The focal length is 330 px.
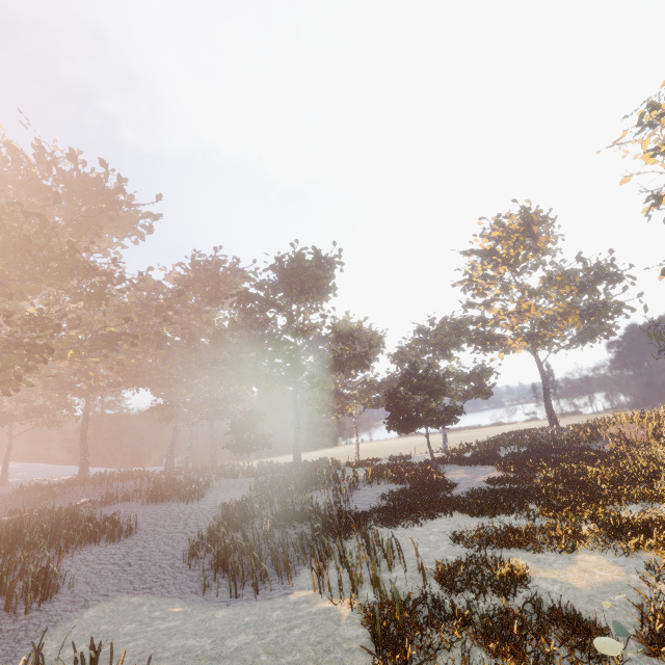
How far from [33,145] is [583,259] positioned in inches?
2476

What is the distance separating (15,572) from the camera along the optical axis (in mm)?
15211

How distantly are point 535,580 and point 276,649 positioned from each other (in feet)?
24.5

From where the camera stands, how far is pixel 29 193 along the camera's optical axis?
26375mm

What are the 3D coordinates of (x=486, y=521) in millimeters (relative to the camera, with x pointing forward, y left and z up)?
(15000, -6961, -8508)

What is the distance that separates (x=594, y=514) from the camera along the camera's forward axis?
13.0m

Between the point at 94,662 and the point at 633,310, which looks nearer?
the point at 94,662

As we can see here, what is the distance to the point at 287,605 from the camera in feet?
34.1

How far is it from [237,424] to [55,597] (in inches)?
1151

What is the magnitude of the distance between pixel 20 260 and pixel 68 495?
30.9 m

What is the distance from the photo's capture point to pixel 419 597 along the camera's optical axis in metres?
9.12

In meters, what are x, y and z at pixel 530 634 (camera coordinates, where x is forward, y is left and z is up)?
(7.26, -4.32, -6.59)

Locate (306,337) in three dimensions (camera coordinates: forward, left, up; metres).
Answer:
(37.22, 2.97, -0.52)

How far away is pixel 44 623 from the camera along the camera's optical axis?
36.2 ft

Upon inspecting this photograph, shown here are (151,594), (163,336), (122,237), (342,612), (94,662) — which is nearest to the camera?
(94,662)

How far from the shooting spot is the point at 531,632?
7.61 meters

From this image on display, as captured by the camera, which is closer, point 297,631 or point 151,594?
point 297,631

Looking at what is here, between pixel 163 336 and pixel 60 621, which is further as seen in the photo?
pixel 163 336

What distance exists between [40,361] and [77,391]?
94.3ft

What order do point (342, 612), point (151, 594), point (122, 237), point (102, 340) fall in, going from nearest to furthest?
point (342, 612), point (151, 594), point (102, 340), point (122, 237)

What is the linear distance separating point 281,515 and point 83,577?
9.55m

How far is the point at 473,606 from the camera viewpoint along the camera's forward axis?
29.0 ft

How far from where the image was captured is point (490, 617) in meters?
8.07
